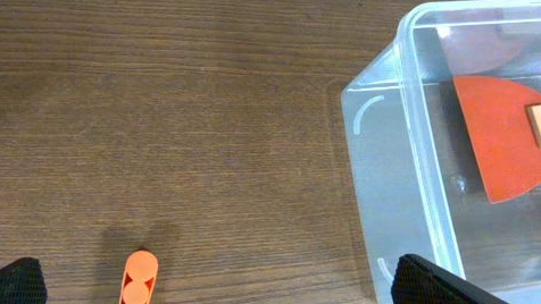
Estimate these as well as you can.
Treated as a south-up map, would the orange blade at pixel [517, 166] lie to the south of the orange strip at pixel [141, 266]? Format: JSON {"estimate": "yes"}
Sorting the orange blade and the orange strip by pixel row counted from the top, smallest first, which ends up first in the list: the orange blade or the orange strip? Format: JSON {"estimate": "the orange blade"}
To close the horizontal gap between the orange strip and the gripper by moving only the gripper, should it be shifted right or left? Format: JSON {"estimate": "left"}
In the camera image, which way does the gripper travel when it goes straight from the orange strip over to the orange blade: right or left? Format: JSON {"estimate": "right"}
